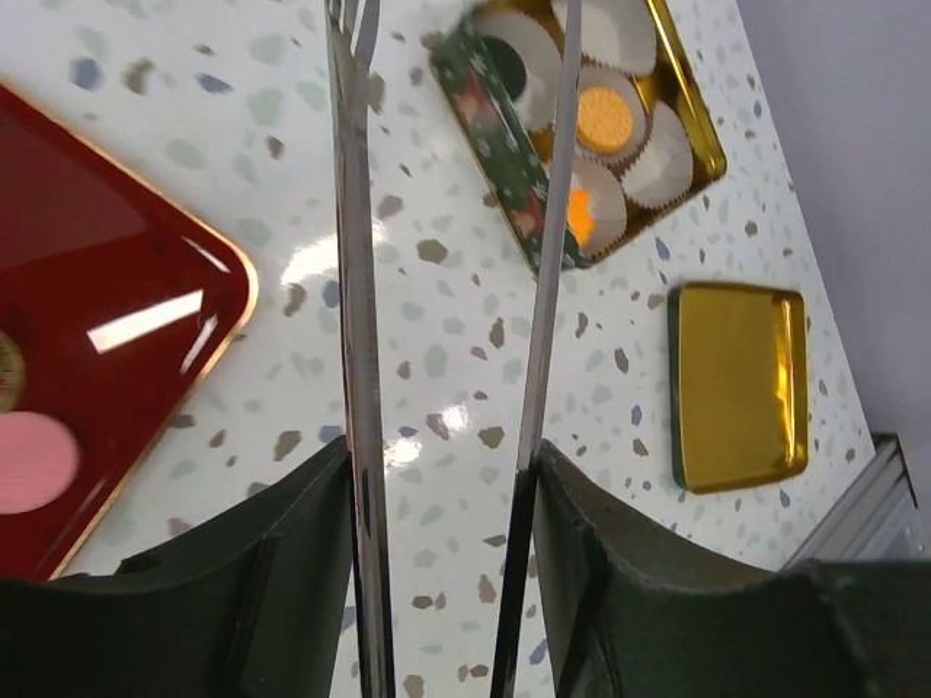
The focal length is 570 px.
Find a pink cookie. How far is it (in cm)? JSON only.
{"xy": [29, 463], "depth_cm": 24.9}
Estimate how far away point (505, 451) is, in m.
0.384
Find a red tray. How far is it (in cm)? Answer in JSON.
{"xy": [131, 277], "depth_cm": 27.7}
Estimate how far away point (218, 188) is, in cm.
30.0
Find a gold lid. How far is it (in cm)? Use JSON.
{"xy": [735, 386], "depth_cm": 50.5}
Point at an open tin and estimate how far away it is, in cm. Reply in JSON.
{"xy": [495, 138], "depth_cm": 35.4}
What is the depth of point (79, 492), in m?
0.262
